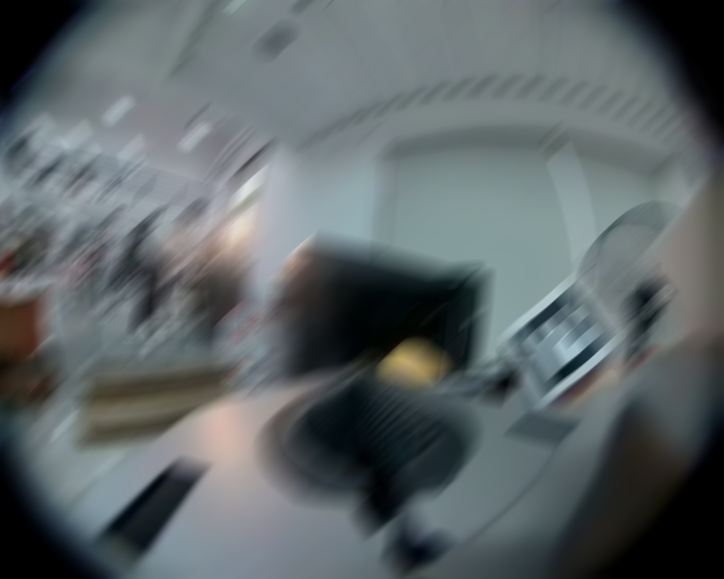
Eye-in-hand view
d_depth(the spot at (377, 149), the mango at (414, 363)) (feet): 5
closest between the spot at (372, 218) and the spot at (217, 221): spot at (372, 218)
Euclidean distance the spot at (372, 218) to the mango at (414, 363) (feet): 6
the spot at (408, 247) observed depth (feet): 6
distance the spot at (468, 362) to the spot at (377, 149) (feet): 8
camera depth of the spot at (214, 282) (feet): 6
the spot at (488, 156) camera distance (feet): 4
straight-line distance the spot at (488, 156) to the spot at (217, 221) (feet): 21
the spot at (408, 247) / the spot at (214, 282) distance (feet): 8
